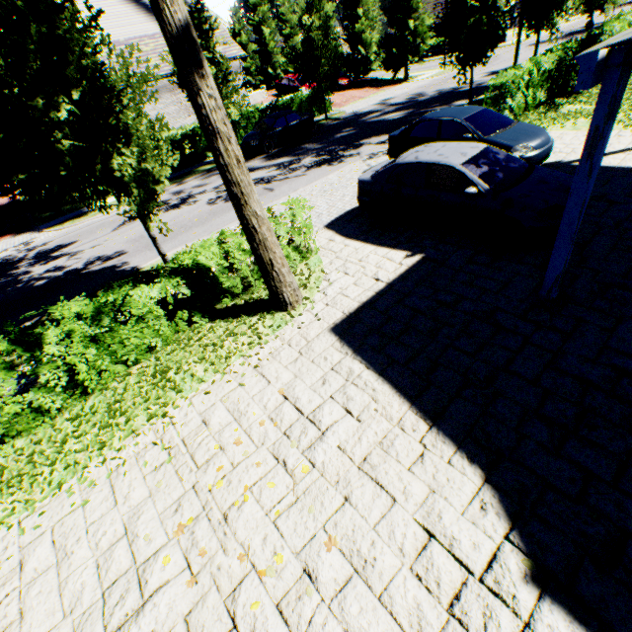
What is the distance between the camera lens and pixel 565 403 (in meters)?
3.88

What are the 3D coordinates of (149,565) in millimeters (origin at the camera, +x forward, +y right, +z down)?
(3502, -1844, 2763)

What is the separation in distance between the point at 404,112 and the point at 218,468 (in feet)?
73.3

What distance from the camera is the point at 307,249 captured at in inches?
318

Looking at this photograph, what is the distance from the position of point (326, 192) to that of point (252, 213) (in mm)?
6726

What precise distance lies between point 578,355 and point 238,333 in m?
5.52

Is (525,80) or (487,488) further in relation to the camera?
(525,80)

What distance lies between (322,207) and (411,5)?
99.2ft

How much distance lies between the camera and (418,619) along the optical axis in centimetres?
274

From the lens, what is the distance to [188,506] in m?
3.91

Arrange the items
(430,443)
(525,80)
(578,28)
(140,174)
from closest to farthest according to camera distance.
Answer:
(430,443)
(140,174)
(525,80)
(578,28)

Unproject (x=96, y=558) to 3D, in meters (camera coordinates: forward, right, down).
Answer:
(3.68, -2.56, 2.82)

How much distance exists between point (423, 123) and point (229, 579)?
1197 cm

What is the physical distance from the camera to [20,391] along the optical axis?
6.24 m

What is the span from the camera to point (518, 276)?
5820 mm

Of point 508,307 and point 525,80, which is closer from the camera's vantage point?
point 508,307

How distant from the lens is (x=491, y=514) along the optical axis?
319cm

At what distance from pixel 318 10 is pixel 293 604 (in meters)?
25.9

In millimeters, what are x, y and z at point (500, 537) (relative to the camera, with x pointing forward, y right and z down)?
(3039, 1771, 2132)

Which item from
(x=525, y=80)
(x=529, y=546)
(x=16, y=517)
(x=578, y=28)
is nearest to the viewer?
(x=529, y=546)

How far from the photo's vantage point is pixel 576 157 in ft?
30.3

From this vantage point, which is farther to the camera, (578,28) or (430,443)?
(578,28)

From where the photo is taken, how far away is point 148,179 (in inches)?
292
